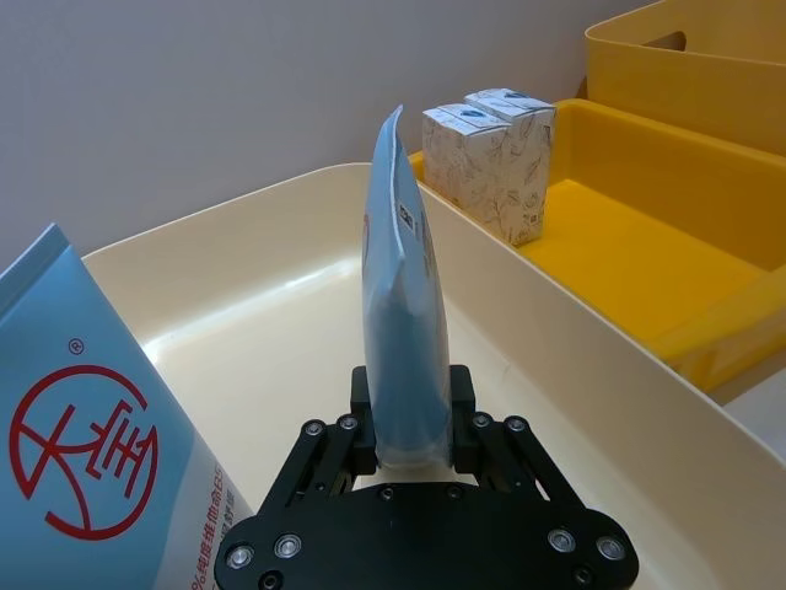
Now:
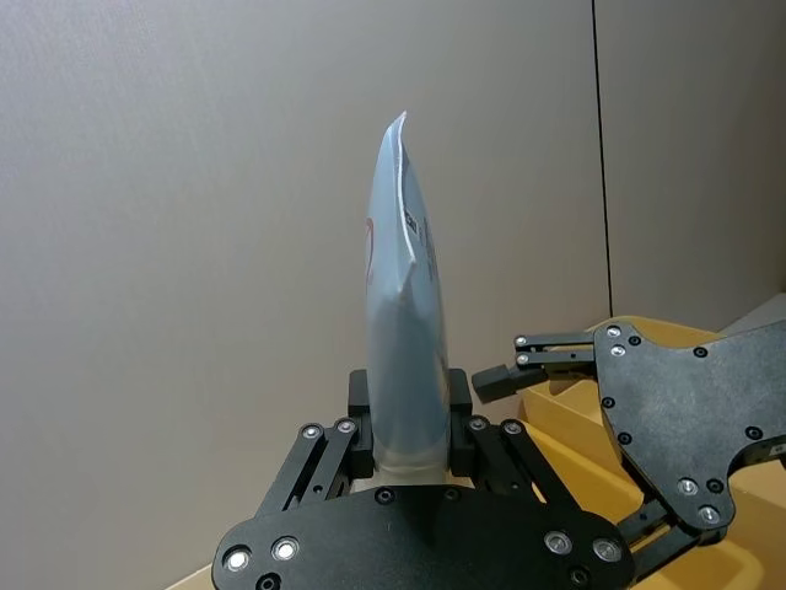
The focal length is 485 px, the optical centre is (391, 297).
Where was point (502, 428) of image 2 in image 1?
on the gripper
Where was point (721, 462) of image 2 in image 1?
out of view
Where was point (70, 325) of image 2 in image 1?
out of view
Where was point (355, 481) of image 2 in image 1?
moved
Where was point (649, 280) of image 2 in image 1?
out of view
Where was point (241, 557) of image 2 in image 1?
on the gripper
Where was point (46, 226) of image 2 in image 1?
out of view
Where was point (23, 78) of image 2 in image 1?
out of view
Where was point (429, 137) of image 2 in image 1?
out of view
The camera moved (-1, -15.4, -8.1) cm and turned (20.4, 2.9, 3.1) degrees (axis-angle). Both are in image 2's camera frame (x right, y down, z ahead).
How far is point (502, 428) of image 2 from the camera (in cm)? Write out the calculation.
In image 1: it moves with the camera, so can't triangulate
Depth ~ 15.5 cm
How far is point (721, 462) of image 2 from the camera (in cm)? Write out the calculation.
In image 1: out of view, so can't triangulate
Depth ~ 17.0 cm
